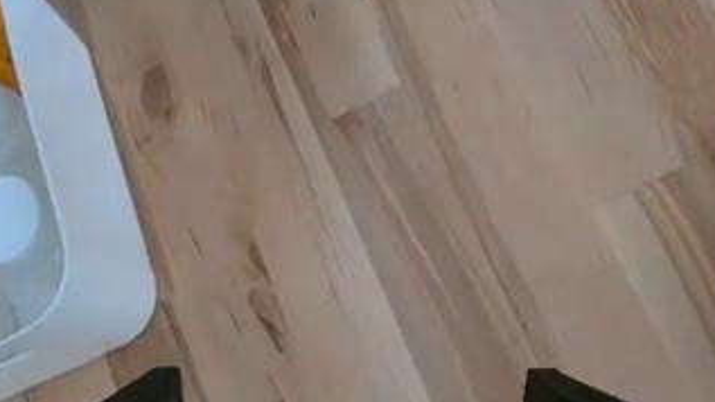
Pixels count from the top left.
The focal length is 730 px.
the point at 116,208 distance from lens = 0.326 m
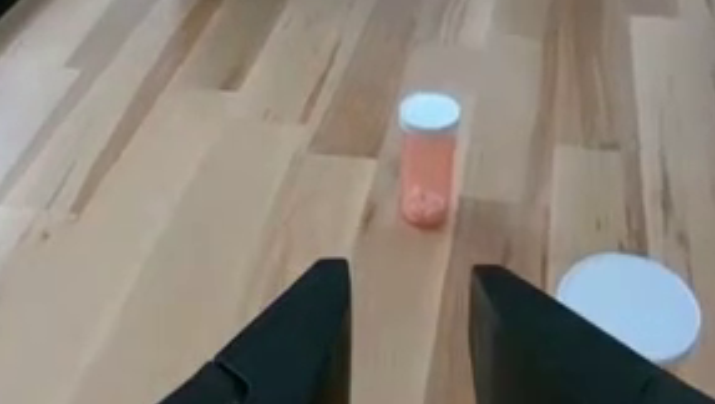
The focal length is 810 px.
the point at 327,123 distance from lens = 0.439 m
